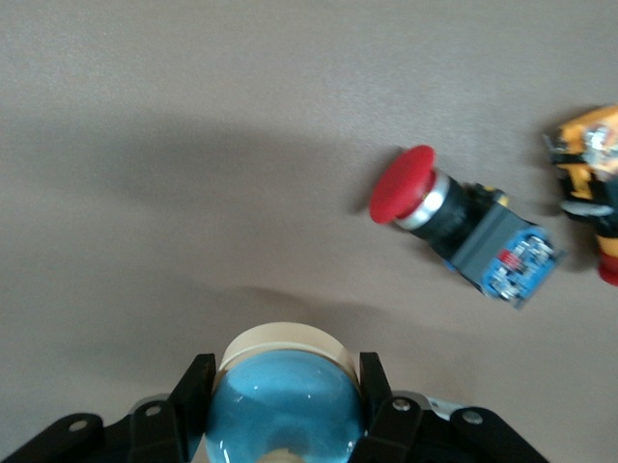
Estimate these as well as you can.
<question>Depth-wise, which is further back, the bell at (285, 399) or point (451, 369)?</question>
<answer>Point (451, 369)</answer>
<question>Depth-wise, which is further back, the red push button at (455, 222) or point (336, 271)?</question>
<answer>Point (336, 271)</answer>
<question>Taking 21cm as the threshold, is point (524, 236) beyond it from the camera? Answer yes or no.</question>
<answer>No</answer>
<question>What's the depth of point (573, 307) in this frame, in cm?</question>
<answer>18.9cm</answer>
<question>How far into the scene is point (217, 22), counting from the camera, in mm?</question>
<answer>158mm</answer>
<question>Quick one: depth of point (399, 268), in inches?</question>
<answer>7.3in</answer>
